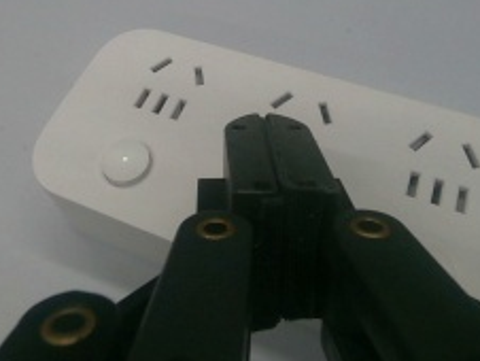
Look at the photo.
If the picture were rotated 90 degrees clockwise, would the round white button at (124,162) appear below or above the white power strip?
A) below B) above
B

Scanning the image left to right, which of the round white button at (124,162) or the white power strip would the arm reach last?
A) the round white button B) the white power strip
B

